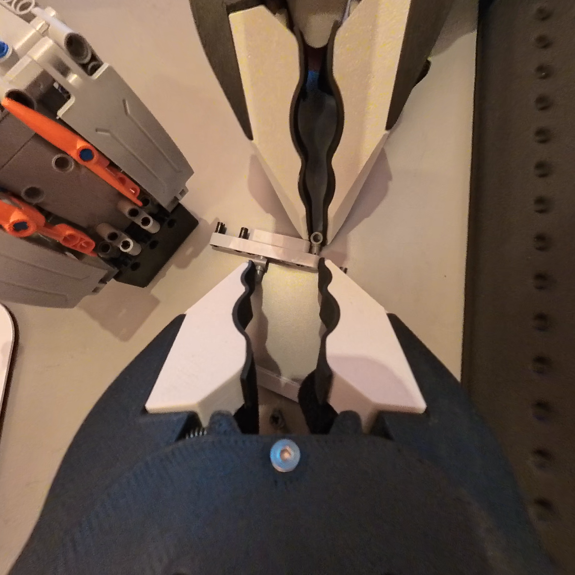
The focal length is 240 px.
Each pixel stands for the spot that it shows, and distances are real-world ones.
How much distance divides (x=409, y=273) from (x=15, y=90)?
0.595 ft

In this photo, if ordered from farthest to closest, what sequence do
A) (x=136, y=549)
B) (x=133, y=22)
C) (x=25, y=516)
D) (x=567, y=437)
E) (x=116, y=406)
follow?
(x=133, y=22)
(x=25, y=516)
(x=567, y=437)
(x=116, y=406)
(x=136, y=549)

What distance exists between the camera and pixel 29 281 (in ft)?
0.304

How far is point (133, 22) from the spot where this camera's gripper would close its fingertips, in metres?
0.235

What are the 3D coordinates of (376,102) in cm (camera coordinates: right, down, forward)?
(3.6, -7.6, 9.8)

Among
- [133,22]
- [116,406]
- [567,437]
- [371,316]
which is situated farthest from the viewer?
[133,22]

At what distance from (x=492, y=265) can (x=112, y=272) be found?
0.690 feet

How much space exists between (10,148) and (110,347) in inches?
4.44

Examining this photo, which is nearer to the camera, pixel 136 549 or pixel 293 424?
pixel 136 549

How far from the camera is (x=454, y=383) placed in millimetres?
67

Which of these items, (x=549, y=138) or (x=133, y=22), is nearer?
(x=549, y=138)

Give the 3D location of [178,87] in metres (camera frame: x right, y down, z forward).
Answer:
(-0.082, -0.150, 0.181)

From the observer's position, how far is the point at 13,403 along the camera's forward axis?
150mm

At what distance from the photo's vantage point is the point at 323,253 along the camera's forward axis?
0.156 metres

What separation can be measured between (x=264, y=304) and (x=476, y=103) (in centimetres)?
19.7

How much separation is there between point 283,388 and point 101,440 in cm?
9.4

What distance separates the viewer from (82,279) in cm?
11.1

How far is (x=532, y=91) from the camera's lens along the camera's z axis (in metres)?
0.145

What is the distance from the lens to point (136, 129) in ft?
0.304

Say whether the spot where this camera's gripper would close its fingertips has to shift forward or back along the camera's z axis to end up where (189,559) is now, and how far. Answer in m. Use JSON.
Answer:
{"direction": "back", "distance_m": 0.114}

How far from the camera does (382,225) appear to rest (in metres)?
0.157

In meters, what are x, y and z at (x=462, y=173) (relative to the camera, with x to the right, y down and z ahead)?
(0.116, -0.075, 0.159)

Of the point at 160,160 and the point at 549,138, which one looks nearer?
the point at 160,160

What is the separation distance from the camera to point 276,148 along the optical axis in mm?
114

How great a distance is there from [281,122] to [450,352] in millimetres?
153

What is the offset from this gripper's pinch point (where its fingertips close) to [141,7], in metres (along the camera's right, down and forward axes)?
(-0.118, -0.210, 0.043)

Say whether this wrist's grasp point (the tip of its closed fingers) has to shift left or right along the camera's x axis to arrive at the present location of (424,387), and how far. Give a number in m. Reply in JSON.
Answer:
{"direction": "right", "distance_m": 0.038}
